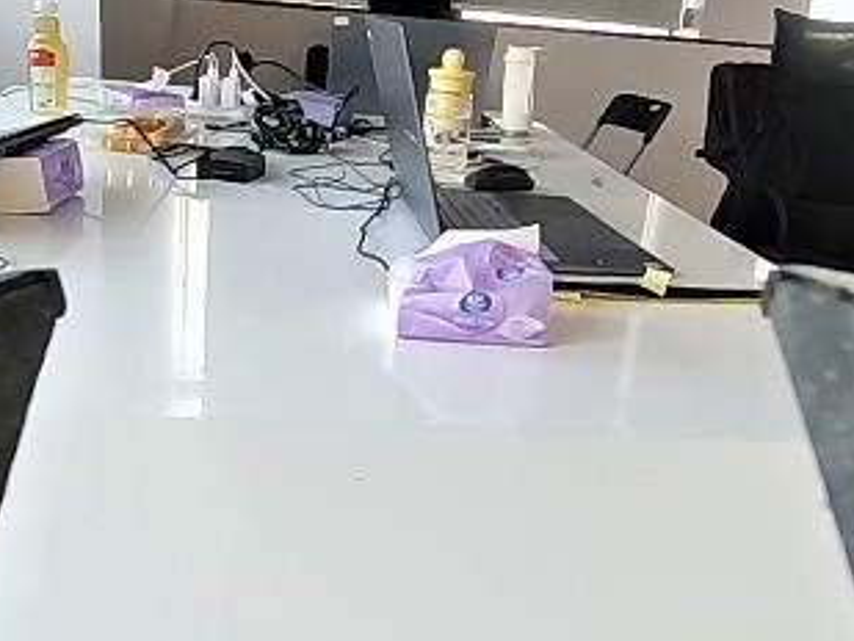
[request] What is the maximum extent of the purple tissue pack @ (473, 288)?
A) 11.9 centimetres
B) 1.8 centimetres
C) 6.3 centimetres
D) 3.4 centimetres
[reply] A)
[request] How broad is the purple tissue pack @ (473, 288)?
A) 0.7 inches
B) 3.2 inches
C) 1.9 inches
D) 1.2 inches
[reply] B)
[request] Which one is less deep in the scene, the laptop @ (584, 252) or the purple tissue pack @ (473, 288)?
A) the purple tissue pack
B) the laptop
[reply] A)
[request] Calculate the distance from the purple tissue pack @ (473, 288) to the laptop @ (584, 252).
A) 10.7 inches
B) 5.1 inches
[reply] A)
